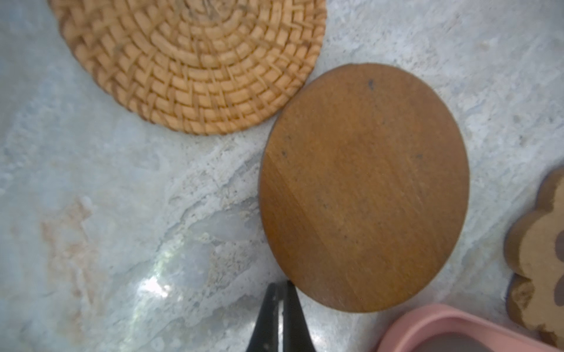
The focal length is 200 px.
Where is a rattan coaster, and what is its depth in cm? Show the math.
Location: (204, 65)
Endpoints: (83, 67), (313, 67)
Apparent size = 313 - 83 = 230 px
True size ~ 8.8 cm
Distance from the camera = focal length * true size / apparent size = 200 * 8.8 / 230 = 7.7 cm
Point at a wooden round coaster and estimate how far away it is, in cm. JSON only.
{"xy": [363, 188], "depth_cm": 8.7}
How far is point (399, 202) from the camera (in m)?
0.090
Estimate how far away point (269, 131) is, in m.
0.090
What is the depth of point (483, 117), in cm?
11.0
